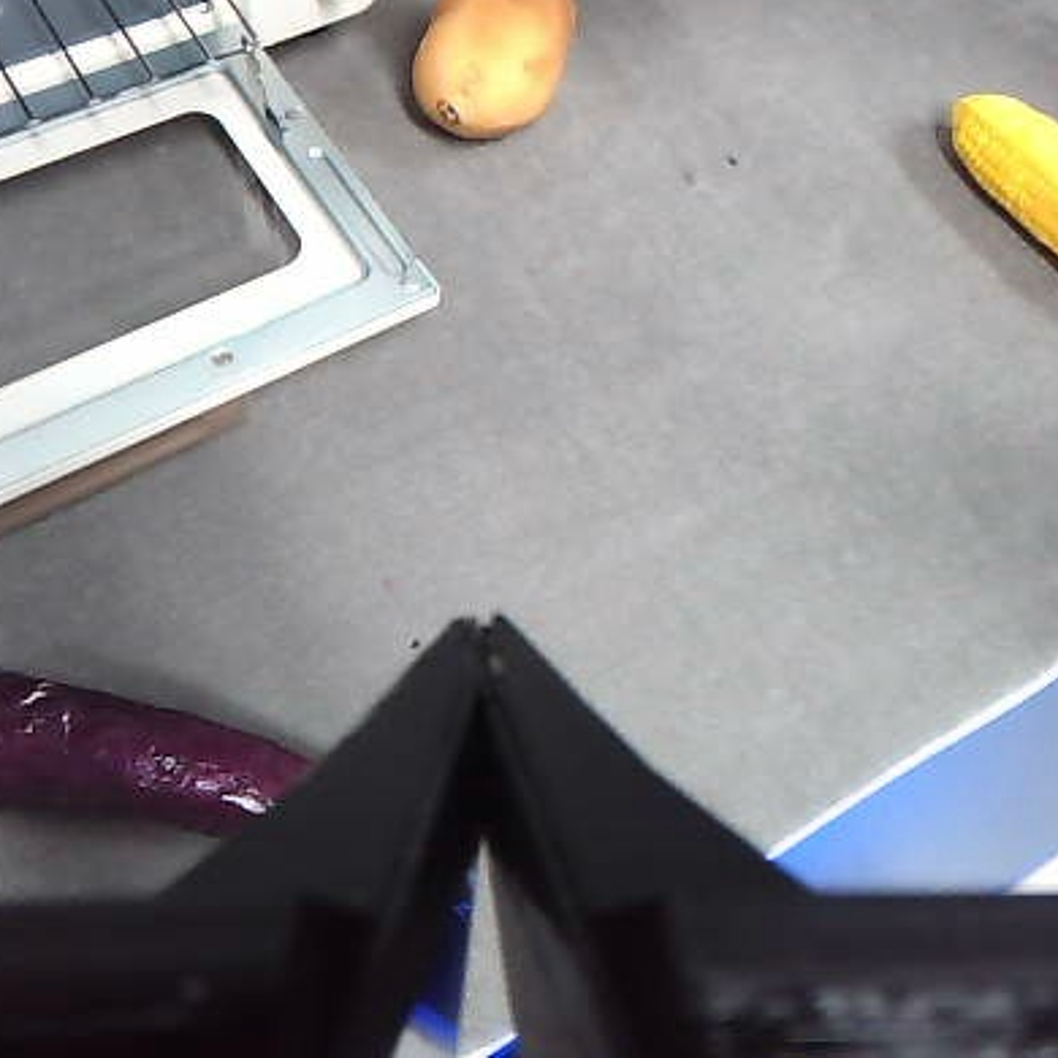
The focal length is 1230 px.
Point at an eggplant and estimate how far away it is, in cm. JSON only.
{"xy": [82, 747], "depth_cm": 38.8}
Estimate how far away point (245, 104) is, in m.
0.51
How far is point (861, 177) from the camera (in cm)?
57.9
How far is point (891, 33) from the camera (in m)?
0.62
